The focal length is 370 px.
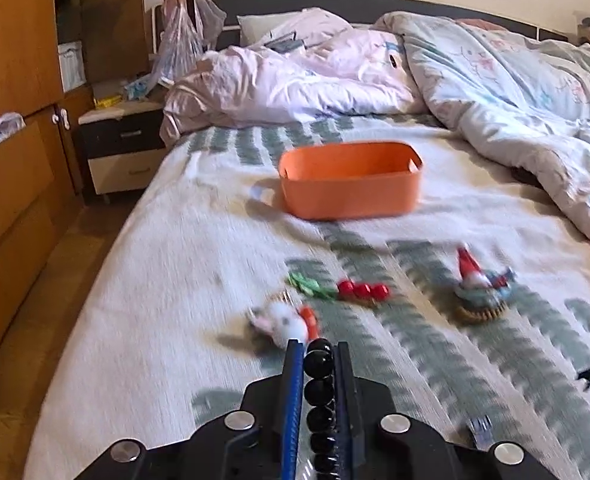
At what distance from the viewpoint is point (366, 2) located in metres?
1.428

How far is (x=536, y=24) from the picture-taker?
4.807 ft

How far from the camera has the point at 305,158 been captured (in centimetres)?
58.7

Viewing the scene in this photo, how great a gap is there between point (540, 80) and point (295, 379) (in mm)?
1436

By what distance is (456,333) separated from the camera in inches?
12.25

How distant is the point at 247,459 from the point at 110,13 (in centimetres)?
188.2

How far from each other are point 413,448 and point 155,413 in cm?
24.6

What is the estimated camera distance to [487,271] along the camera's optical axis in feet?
1.276

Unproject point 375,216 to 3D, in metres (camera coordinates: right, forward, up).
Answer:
(0.110, 0.498, 0.033)

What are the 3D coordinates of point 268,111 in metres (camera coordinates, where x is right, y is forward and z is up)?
(-0.067, 0.872, 0.318)

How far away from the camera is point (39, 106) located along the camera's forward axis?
1080mm

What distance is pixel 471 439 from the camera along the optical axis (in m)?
0.223

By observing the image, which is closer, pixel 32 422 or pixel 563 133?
pixel 32 422

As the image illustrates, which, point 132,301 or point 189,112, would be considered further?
point 189,112

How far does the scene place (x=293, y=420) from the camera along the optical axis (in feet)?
0.251

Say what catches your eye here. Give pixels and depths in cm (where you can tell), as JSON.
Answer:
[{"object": "black bead bracelet", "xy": [320, 410]}, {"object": "green clip", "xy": [308, 284], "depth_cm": 38.7}, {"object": "orange basket", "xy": [350, 179]}, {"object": "nightstand", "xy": [122, 146], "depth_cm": 140.0}, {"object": "rumpled duvet", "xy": [549, 125], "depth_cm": 80.8}, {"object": "white-and-orange trinket", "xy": [284, 321], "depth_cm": 30.0}]

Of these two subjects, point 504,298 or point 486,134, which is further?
point 486,134

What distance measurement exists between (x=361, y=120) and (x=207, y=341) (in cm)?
73.2
